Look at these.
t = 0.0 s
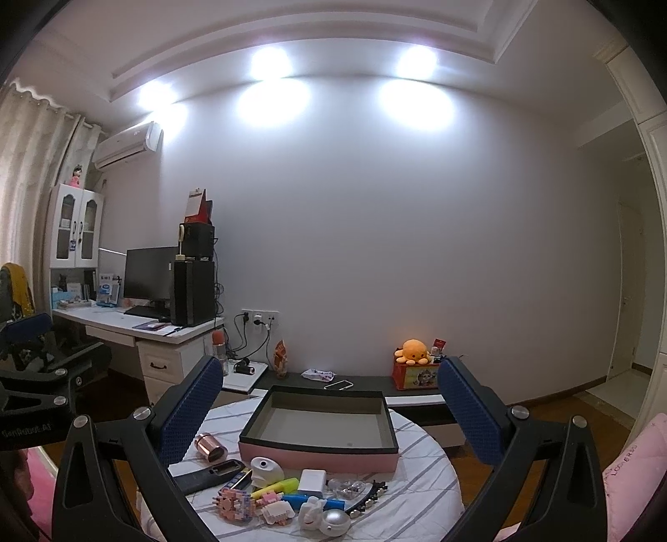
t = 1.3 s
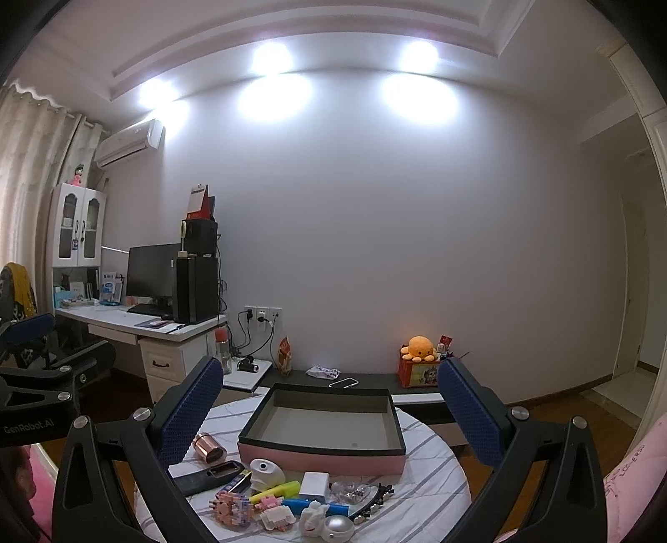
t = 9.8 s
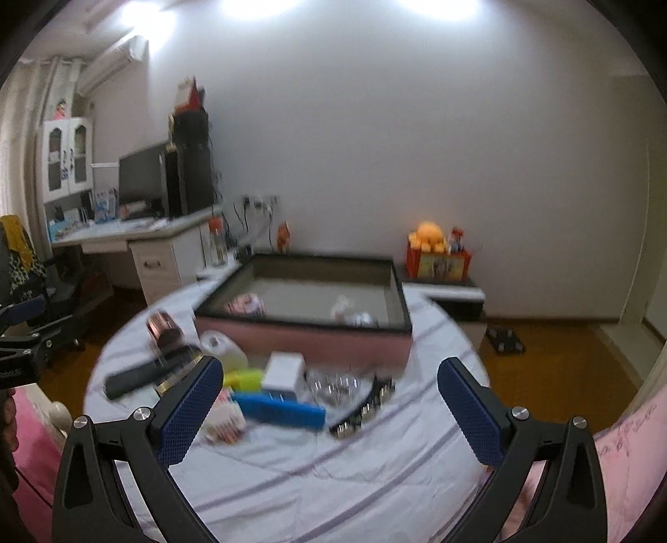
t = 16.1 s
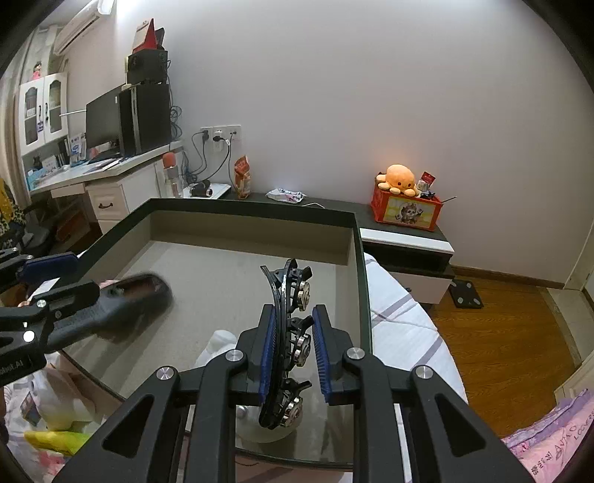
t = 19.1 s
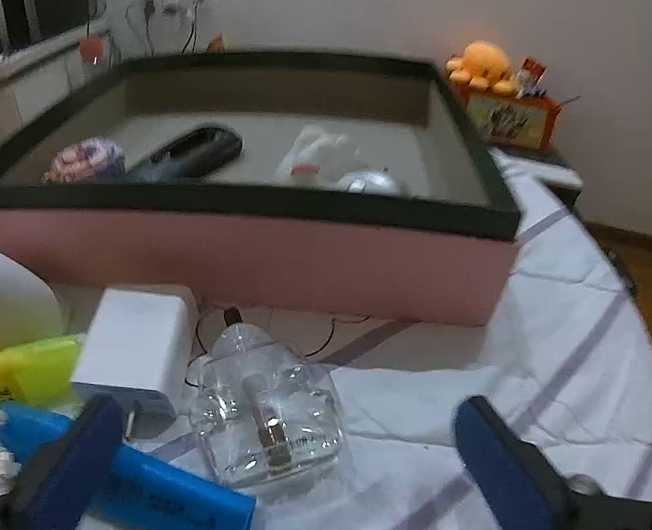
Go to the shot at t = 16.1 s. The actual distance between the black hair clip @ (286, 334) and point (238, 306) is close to 0.112 m.
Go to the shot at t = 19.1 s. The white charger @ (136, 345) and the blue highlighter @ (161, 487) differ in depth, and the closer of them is the blue highlighter.
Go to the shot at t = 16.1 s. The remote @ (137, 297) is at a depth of 0.153 m.
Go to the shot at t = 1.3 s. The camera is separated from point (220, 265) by 1.546 m.
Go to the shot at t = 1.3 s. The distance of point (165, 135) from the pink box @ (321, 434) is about 2.316 m.
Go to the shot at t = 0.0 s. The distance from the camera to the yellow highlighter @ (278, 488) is 0.295 m.
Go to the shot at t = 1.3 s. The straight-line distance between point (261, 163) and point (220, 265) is 0.710 m.
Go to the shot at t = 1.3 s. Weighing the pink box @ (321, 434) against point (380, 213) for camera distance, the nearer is the pink box @ (321, 434).
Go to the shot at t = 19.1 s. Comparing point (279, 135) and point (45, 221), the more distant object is point (279, 135).
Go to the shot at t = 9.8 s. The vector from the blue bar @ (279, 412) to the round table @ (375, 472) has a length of 0.104 m.
